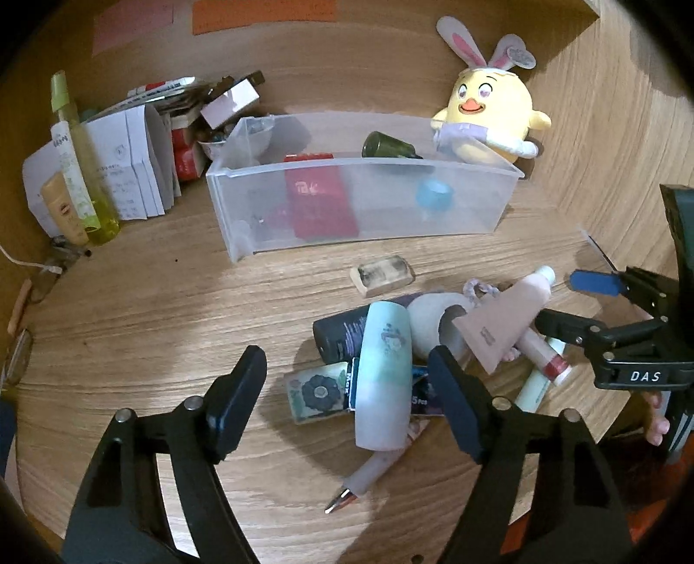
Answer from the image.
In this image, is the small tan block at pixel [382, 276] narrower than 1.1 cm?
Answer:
No
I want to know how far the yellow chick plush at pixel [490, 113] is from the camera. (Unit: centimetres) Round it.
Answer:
About 28 cm.
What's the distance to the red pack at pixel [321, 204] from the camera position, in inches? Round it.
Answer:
Roughly 7 in from the viewpoint.
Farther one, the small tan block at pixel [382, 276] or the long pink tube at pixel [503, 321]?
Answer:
The small tan block is further.
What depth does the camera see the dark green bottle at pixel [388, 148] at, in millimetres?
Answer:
About 273 mm.
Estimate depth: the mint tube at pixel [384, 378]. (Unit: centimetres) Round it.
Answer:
That's 10 cm.
